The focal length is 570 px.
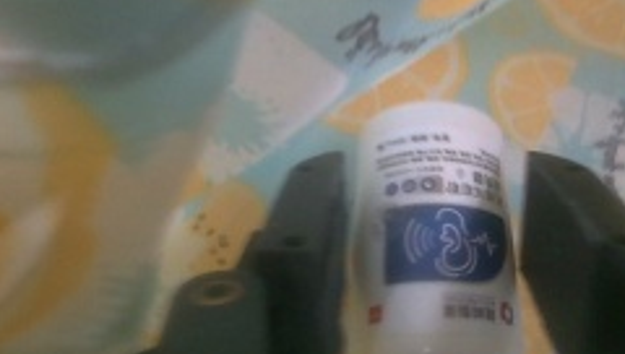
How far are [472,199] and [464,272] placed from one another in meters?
0.01

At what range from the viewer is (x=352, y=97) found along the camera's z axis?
13.3 cm

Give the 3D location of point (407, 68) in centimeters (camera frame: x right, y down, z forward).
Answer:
(2.5, -2.8, 14.5)

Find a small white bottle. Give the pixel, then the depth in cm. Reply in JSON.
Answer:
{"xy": [438, 253], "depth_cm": 8.2}

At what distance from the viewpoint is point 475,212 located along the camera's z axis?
85mm

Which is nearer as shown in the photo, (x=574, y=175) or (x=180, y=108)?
(x=574, y=175)

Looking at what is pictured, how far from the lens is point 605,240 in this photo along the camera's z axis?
6.6 cm

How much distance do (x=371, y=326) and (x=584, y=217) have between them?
3.4cm

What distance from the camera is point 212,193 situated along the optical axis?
125 millimetres

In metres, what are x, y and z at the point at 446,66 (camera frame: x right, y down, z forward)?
(0.036, -0.029, 0.146)

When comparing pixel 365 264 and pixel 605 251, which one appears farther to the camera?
pixel 365 264

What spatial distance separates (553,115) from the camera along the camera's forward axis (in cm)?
13.8

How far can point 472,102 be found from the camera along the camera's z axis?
0.14 meters

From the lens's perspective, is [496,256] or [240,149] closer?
[496,256]

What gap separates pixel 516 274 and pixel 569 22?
9.5 centimetres

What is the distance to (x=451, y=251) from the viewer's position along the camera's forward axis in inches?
3.21

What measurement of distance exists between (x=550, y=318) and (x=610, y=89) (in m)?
0.09

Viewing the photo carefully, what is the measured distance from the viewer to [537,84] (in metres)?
0.14
